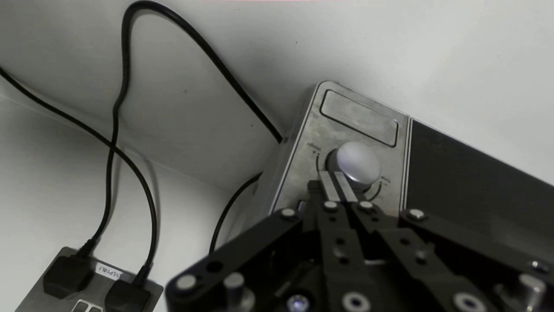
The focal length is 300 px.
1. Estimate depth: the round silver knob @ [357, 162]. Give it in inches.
7.1 in
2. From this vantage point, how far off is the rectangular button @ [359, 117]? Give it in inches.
8.5 in
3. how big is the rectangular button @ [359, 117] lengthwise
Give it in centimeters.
6.0 cm
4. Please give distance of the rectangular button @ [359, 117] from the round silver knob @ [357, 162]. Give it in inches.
2.0 in
